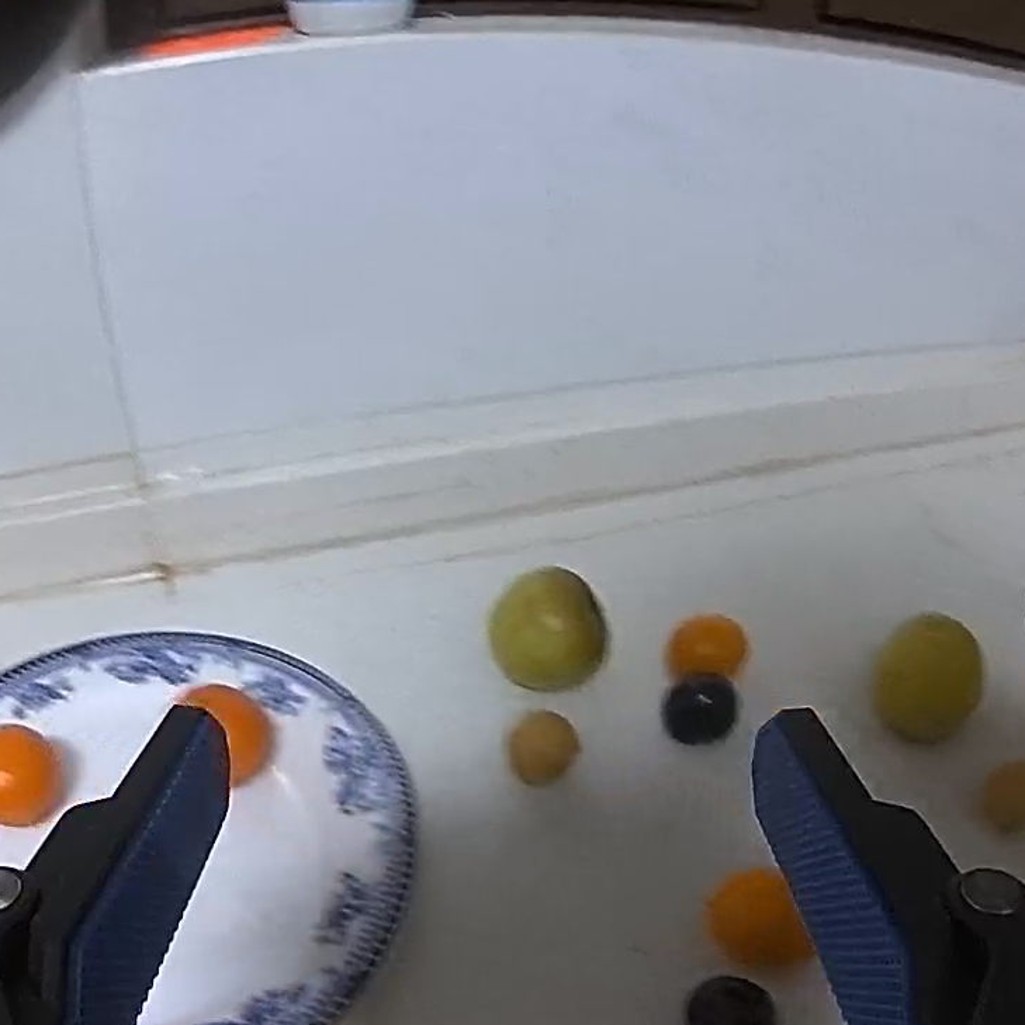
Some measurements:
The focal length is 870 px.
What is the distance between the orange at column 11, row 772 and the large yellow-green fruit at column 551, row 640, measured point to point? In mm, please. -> Roughly 210 millimetres in a straight line.
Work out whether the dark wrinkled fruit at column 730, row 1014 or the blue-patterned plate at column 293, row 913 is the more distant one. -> The blue-patterned plate.
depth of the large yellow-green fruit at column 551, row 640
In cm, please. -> Roughly 32.8 centimetres.
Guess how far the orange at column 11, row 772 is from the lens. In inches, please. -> The camera is 10.5 inches from the orange at column 11, row 772.
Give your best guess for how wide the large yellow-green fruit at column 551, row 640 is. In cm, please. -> 4.5 centimetres
